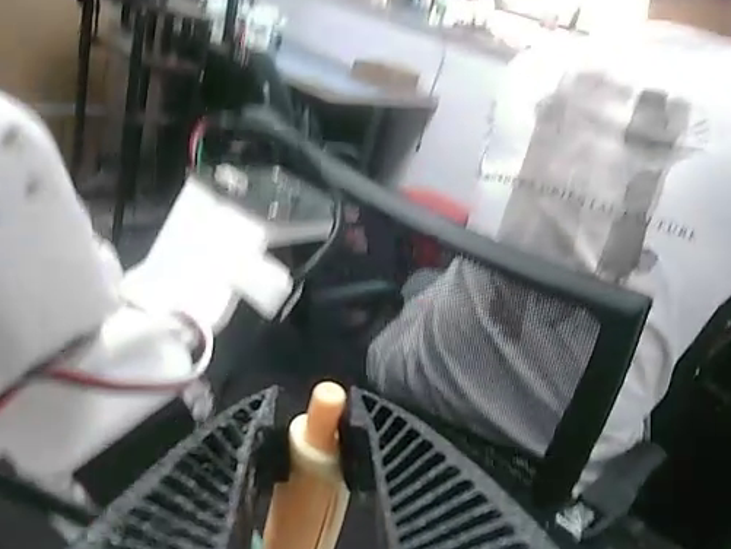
<question>Give me the direct distance from the point at [680, 205] to the point at [718, 129]. I need it in cm. Round it. Spell it out.</question>
<answer>seven centimetres</answer>
<question>i need the depth for the point at [680, 205]
I need it in cm. Round it. Spell it out.</question>
<answer>fifty-eight centimetres</answer>
<question>What's the distance to the point at [701, 213] from the camera position (cm)? Round it. Spell it out.</question>
<answer>fifty-eight centimetres</answer>
